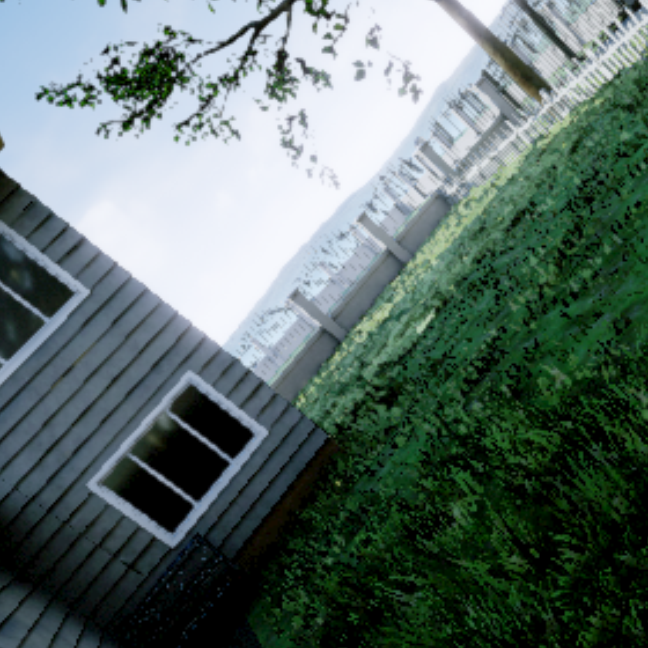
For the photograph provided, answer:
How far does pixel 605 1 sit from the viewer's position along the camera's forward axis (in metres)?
28.4

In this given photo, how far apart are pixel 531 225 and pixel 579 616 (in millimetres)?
9404

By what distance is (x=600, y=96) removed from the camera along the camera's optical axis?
15146 millimetres

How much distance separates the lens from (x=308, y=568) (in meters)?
8.28

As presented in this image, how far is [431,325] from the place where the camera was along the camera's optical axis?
12975mm

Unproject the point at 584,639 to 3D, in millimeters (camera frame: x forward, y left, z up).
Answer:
(3479, -1326, -1609)

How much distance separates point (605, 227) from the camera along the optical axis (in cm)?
819

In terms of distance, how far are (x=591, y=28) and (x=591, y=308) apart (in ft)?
90.2

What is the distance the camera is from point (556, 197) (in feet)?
39.1

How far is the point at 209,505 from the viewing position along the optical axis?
34.5 ft

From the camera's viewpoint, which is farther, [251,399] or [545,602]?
[251,399]

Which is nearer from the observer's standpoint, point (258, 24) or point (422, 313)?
point (422, 313)

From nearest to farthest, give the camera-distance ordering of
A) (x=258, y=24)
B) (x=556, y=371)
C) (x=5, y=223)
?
(x=556, y=371) < (x=5, y=223) < (x=258, y=24)

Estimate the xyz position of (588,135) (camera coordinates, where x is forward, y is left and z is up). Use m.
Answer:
(13.49, -5.02, 3.52)

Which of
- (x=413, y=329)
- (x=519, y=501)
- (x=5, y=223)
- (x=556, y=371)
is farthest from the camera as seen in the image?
(x=413, y=329)

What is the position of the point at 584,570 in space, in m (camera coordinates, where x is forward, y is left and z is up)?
(3.75, -1.42, -1.34)

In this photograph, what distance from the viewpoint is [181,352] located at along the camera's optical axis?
1080cm

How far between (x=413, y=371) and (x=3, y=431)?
5.56m

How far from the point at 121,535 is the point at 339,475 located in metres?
3.00

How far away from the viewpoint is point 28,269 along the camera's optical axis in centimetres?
1066

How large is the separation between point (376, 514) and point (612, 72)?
490 inches

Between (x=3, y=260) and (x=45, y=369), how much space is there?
4.93 feet

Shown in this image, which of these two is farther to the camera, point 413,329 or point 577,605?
point 413,329
